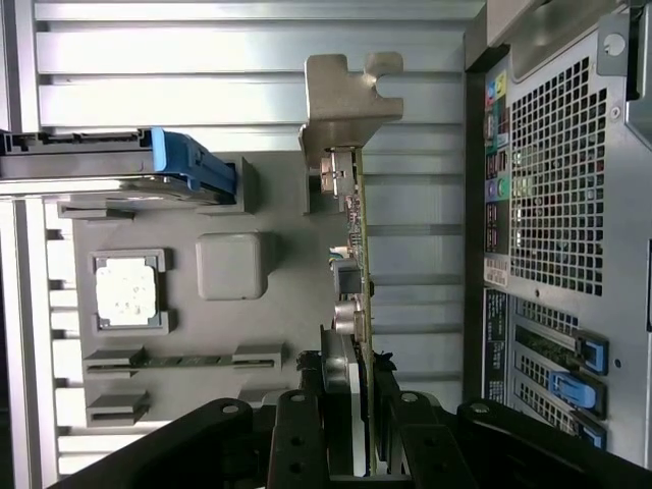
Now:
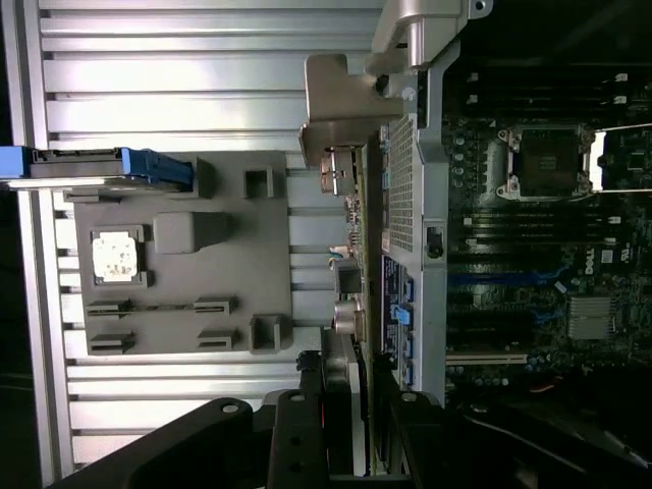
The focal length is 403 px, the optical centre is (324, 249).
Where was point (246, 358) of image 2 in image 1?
hidden
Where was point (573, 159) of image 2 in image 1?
out of view
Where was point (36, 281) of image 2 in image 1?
[20, 324]
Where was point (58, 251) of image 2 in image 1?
[50, 282]
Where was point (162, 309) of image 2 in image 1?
[189, 363]
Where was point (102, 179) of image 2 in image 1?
[117, 181]
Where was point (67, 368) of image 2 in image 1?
[59, 439]
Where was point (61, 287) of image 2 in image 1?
[53, 331]
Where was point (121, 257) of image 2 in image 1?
[135, 292]
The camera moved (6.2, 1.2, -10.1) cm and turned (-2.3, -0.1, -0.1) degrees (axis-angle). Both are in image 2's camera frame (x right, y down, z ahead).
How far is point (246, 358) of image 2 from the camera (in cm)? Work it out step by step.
Match in image 1: hidden, so can't triangulate
Depth by eye ≈ 42.7 cm
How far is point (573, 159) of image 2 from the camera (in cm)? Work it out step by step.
Match in image 1: out of view, so can't triangulate
Depth by eye ≈ 39.1 cm
